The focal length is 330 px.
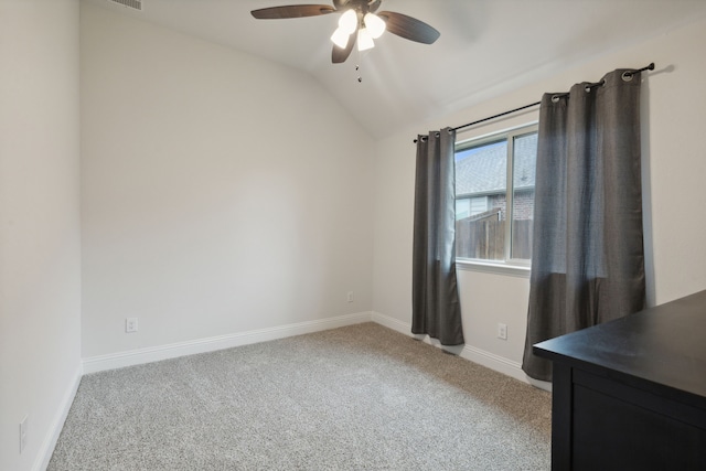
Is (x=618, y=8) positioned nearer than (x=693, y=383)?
No

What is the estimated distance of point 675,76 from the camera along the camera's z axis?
5.66 ft

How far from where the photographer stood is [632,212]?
5.98 ft

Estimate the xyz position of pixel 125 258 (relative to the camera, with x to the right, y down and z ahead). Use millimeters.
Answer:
(-1812, 184, 2596)

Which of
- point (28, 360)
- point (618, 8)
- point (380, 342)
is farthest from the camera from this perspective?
point (380, 342)

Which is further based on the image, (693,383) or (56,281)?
(56,281)

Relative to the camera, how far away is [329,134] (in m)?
3.64

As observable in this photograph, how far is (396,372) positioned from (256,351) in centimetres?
128

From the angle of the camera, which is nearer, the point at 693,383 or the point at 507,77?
the point at 693,383

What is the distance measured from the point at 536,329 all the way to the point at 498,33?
6.59ft

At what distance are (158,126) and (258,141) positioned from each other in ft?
2.77

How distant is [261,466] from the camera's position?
60.4 inches

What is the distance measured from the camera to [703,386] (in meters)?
0.58

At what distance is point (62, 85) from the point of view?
1922mm

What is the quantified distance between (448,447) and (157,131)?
306 centimetres

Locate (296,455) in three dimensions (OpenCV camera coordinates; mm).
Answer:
(-281, 1086, 1614)

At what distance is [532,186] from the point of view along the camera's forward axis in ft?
8.13

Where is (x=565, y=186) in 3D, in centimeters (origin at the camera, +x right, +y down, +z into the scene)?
(140, -32, 215)

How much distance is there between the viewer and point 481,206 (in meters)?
2.87

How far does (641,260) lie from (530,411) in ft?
3.58

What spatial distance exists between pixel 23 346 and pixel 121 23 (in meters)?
2.49

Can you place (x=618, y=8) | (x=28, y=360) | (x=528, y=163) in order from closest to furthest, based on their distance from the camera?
(x=28, y=360) < (x=618, y=8) < (x=528, y=163)

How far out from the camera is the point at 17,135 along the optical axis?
126 cm
